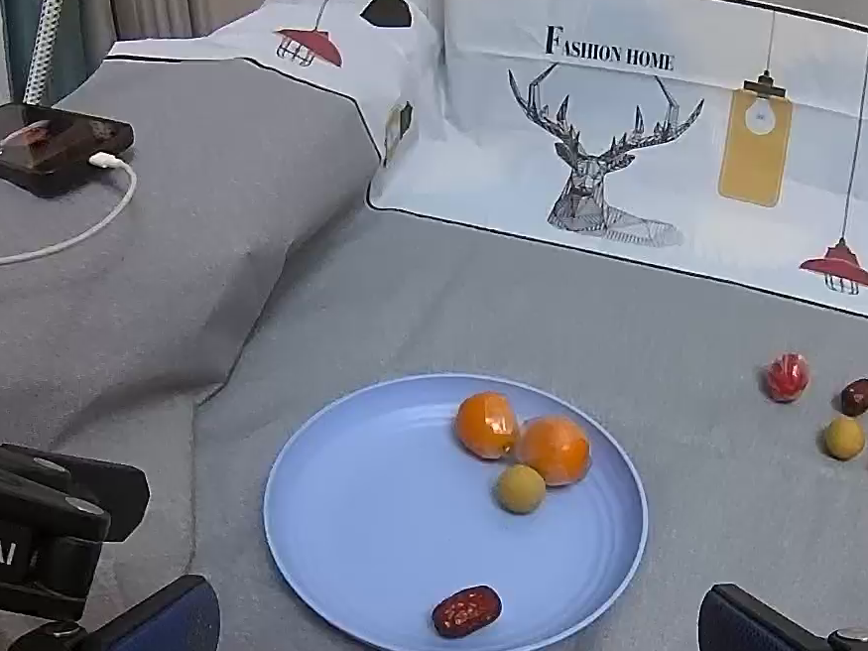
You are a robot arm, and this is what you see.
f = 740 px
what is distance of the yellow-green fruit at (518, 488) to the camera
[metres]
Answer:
I'd say 0.396 m.
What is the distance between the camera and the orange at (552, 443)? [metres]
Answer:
The depth is 0.408 m.
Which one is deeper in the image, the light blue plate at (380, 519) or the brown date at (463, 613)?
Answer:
The light blue plate is the farther one.
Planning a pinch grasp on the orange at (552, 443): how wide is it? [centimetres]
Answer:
Looks like 4.2 cm.
